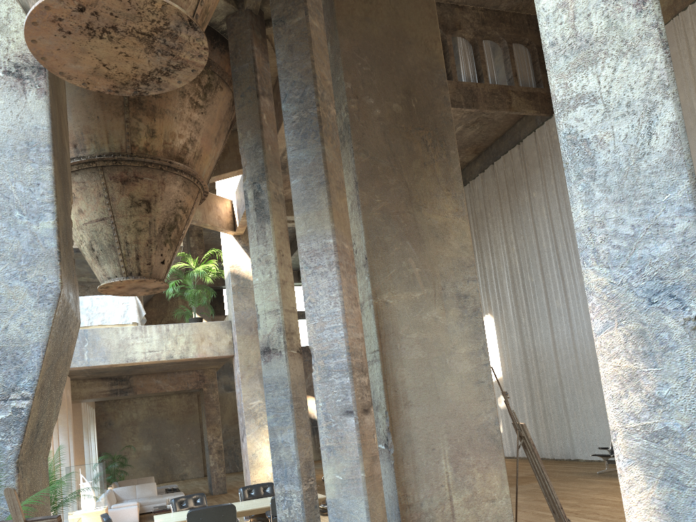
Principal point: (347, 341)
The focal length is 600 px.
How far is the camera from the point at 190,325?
1183 cm

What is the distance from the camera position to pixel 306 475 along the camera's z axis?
596 cm

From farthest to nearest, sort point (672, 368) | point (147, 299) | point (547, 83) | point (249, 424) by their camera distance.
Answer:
point (147, 299) > point (547, 83) > point (249, 424) > point (672, 368)

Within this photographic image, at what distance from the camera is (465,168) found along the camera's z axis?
1936cm

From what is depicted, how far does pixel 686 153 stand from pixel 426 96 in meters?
4.51

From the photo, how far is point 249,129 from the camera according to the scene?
6390 mm

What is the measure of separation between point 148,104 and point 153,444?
22.0m

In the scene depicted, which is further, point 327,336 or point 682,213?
point 327,336

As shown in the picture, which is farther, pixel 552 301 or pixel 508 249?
pixel 508 249

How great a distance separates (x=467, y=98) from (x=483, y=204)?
4.30 metres

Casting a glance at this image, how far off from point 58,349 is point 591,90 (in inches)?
165

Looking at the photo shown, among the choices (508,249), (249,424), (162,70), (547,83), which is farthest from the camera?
(508,249)

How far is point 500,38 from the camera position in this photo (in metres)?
15.1

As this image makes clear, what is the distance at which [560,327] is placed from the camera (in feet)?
50.2

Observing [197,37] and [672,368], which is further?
[197,37]

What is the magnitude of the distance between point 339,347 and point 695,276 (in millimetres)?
2863

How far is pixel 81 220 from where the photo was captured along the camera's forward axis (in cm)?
679

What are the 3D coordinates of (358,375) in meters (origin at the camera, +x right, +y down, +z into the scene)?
(0.08, 0.24, 4.33)

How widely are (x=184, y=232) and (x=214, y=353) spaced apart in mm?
4743

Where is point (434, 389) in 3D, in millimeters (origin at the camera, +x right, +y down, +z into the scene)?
(765, 424, 5276)

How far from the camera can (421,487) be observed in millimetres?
5084

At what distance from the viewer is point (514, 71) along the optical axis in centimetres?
1503

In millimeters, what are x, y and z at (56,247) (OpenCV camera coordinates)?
(-2074, -675, 4254)
